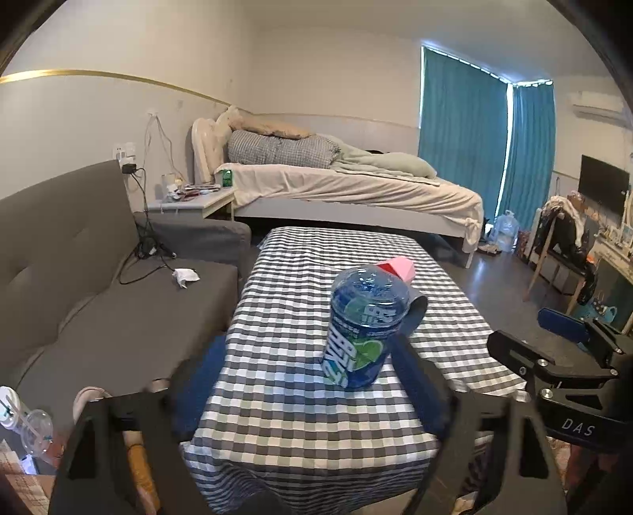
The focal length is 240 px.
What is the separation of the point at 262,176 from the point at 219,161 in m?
0.403

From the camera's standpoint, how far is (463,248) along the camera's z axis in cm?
157.7

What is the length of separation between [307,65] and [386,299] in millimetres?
3278

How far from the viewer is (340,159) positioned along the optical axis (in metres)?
1.930

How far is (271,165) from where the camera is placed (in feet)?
5.017

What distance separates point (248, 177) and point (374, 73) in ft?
7.662

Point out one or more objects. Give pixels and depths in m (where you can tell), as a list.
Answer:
- grey cup (414,313): 0.303 m
- blue cup (364,329): 0.188 m
- grey sofa (99,317)

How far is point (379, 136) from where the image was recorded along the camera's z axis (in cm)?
259.1

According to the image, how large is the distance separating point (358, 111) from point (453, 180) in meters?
1.589

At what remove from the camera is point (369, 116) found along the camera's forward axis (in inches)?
98.20

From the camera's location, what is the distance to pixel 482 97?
212.7 centimetres

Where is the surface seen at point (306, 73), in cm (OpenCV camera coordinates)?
(-2.2, -242.9, 228.6)

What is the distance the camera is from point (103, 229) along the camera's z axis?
2.153 feet

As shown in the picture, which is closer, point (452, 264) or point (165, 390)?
point (165, 390)

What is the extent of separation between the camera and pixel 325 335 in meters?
0.297

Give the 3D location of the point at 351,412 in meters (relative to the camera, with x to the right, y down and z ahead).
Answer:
(0.041, 0.134, 0.199)

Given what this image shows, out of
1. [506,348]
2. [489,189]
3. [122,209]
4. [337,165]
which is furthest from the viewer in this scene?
[489,189]

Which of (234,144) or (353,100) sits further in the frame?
(353,100)
